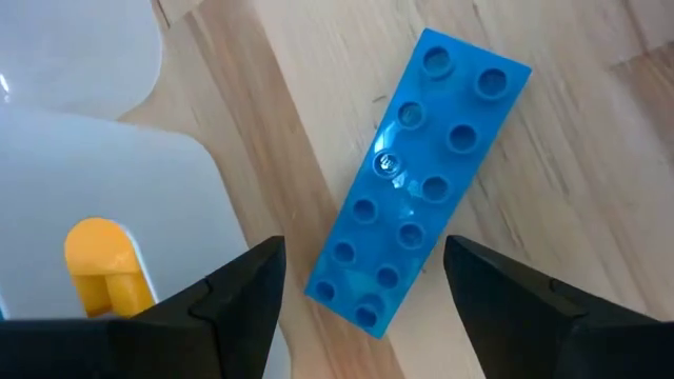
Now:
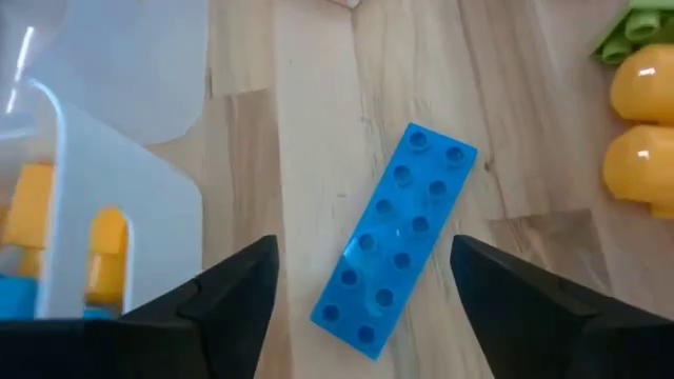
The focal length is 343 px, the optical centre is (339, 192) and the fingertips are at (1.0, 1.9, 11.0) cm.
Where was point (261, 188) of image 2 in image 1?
[272, 123]
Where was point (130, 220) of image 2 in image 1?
[124, 227]
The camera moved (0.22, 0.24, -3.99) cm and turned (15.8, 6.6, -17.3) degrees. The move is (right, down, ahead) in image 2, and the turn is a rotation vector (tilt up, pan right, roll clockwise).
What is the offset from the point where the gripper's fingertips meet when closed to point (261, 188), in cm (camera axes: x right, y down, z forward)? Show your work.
Same point in image 1: (272, 123)
Lens distortion: small
Corrected for the turn = (272, 123) rotated by (-15.8, -6.6, 17.3) degrees = (242, 194)
Parallax in x = 242 − 261 = -19 px
Pixels from centre = 242 − 339 = -97 px
Depth = (focal length × move right − pixels from centre × move ahead) ÷ parallax = (343 × 0.22 − (-97) × (-3.99)) ÷ (-19) = (75.46 − 387.03) ÷ (-19) = -311.57 ÷ (-19) = 16.4 cm
Right of the camera = (x − centre x) × depth ÷ focal length = (261 − 339) × 16.4 ÷ 343 = -3.7 cm
Down from the camera = (y − centre y) × depth ÷ focal length = (188 − 192) × 16.4 ÷ 343 = -0.2 cm
From the fingertips = (right, down, depth) − fingertips = (-3.7, -0.2, 16.4) − (1.0, 1.9, 11.0) = (-4.7, -2.1, 5.4) cm
Between the fingers? no
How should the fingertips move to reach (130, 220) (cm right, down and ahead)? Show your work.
Same point in image 1: (124, 227)
Lens distortion: small
Corrected for the turn = (124, 227) rotated by (-15.8, -6.6, 17.3) degrees = (38, 251)
Parallax in x = 38 − 130 = -92 px
Pixels from centre = 38 − 339 = -301 px
Depth = (focal length × move right − pixels from centre × move ahead) ÷ parallax = (343 × 0.22 − (-301) × (-3.99)) ÷ (-92) = (75.46 − 1200.99) ÷ (-92) = -1125.53 ÷ (-92) = 12.2 cm
Right of the camera = (x − centre x) × depth ÷ focal length = (130 − 339) × 12.2 ÷ 343 = -7.4 cm
Down from the camera = (y − centre y) × depth ÷ focal length = (220 − 192) × 12.2 ÷ 343 = 1.0 cm
From the fingertips = (right, down, depth) − fingertips = (-7.4, 1.0, 12.2) − (1.0, 1.9, 11.0) = (-8.4, -0.9, 1.2) cm
Between the fingers? no
